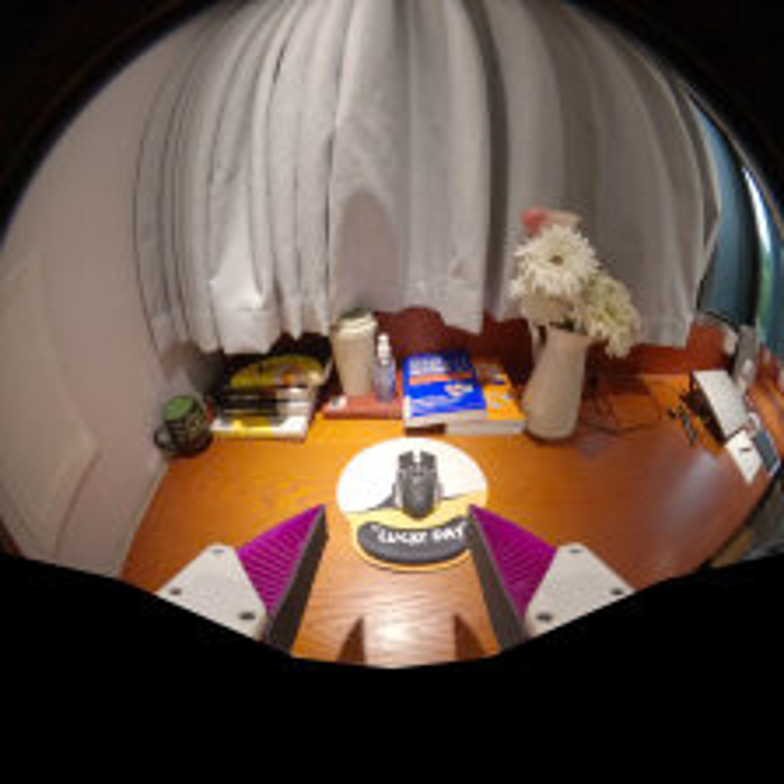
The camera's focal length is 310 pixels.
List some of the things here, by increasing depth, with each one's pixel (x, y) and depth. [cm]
white flower: [561, 260], 33.7 cm
white flower: [603, 313], 34.1 cm
pink flower: [540, 218], 35.5 cm
white flower: [540, 309], 39.8 cm
mouse pad: [407, 502], 40.5 cm
black computer mouse: [418, 491], 40.7 cm
dark green mug: [187, 432], 48.0 cm
white vase: [551, 400], 49.1 cm
beige travel cup: [351, 334], 52.7 cm
clear spray bottle: [383, 362], 55.0 cm
black cable: [607, 418], 55.7 cm
blue book: [442, 386], 58.2 cm

